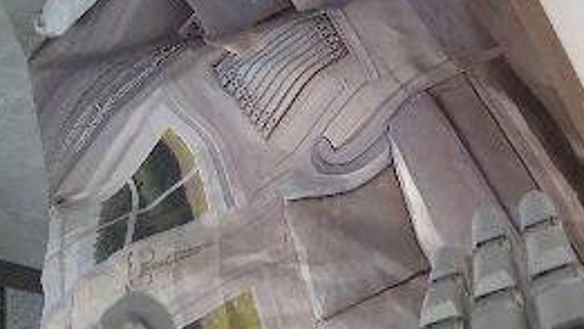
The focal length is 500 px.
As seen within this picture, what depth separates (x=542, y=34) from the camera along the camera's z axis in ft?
1.836

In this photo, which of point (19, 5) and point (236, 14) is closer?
point (236, 14)

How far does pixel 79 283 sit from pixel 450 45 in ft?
1.999

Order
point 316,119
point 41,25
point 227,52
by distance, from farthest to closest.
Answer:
point 41,25, point 227,52, point 316,119

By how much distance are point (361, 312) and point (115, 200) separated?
0.518m

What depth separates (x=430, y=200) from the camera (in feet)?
1.992

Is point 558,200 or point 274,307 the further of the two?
point 274,307

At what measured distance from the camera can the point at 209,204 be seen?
2.661 feet

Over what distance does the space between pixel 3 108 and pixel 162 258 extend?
0.797 m

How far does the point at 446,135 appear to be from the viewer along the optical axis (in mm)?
600

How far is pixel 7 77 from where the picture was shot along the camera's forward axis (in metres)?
1.322

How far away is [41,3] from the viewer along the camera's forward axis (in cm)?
120.8

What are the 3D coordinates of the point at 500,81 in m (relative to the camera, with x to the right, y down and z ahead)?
(0.262, -0.100, 0.611)

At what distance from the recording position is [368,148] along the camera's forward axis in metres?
0.682

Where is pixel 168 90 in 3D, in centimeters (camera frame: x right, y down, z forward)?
(-17.4, -9.9, 89.2)

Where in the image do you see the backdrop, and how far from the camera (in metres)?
(276, 166), 0.781 metres

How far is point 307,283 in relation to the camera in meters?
0.620

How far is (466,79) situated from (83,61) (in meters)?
0.797
